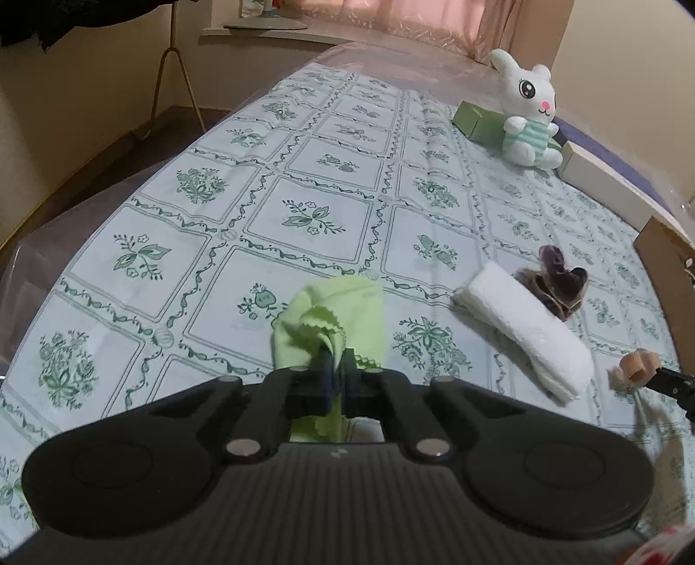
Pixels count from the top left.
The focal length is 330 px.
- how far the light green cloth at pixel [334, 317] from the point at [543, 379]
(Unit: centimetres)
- Roughly 14.8 cm
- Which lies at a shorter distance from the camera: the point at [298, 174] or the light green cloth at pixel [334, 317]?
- The light green cloth at pixel [334, 317]
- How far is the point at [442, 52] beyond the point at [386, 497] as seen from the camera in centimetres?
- Roughly 127.5 cm
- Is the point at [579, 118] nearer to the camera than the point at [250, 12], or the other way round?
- The point at [579, 118]
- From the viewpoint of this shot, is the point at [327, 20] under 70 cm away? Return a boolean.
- False
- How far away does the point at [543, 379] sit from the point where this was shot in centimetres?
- Roughly 17.5 cm
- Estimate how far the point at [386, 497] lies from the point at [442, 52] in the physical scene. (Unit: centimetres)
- Roughly 182.3 cm
